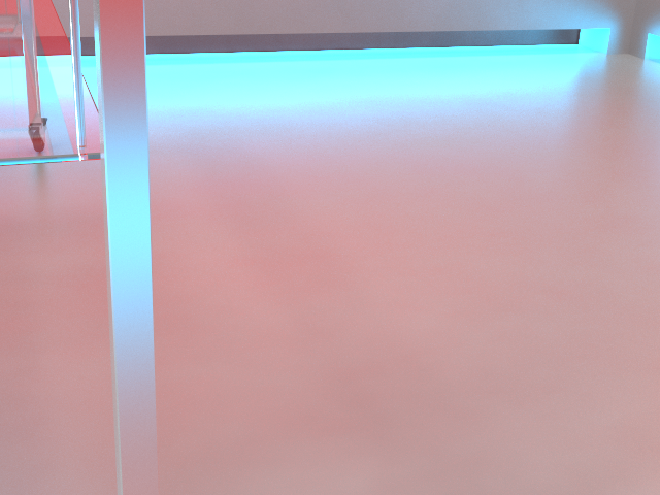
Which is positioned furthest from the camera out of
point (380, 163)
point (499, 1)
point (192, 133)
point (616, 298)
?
point (499, 1)

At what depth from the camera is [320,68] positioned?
2963 mm

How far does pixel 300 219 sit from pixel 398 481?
31.2 inches

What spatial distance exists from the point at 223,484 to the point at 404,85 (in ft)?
6.39

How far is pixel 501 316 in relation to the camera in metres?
1.44

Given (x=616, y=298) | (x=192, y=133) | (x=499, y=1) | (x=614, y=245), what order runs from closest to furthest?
(x=616, y=298) → (x=614, y=245) → (x=192, y=133) → (x=499, y=1)

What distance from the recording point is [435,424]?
3.83ft

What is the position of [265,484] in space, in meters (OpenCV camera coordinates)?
(-0.07, 0.27, 1.05)

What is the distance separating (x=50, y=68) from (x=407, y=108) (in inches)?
71.8

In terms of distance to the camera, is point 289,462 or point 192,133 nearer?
point 289,462

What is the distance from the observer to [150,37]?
119 inches

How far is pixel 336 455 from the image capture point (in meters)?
1.11

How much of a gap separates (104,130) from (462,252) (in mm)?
1197

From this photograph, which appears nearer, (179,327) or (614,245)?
(179,327)

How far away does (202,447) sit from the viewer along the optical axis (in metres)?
1.11

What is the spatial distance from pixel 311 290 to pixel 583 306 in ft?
1.45

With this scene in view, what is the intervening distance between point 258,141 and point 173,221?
53cm

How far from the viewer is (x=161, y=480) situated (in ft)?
3.47

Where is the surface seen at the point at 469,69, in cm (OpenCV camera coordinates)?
(47, -60, 305)

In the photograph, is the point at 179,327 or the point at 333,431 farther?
the point at 179,327

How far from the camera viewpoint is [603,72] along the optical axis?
122 inches

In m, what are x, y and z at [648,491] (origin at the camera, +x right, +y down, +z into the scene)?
(0.37, 0.28, 1.06)

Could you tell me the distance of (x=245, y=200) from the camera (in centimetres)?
185
